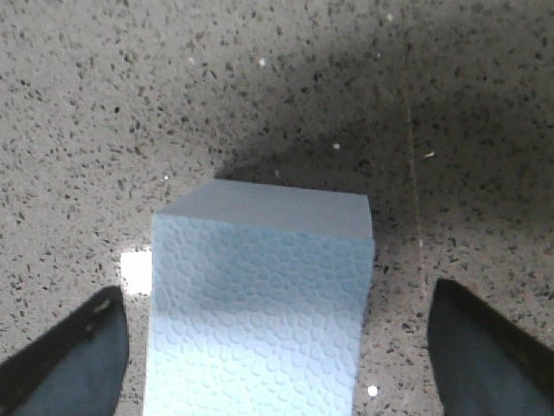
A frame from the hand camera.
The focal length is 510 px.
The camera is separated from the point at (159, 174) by 19.8 cm.
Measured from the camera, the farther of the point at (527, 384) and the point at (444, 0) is the point at (444, 0).
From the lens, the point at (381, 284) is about 19.6 cm away.
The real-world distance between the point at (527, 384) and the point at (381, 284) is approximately 11.8 cm.
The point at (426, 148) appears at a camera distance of 18.3 cm.
